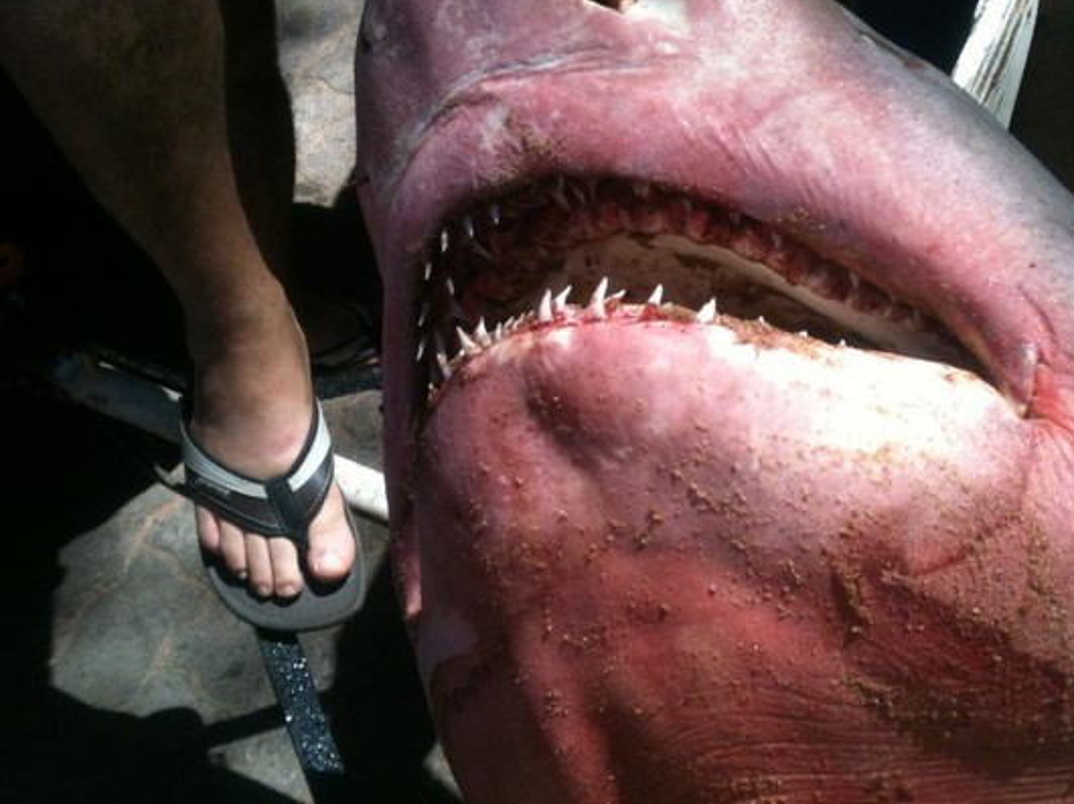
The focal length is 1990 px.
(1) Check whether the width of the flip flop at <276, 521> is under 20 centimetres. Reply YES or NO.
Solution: YES
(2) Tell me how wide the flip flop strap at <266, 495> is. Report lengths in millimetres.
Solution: Roughly 98 millimetres
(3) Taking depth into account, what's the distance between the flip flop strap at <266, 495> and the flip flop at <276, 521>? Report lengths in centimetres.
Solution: Roughly 2 centimetres
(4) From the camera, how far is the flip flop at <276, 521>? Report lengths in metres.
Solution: Roughly 1.35 metres
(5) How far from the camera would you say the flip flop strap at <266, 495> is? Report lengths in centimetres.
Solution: Roughly 135 centimetres
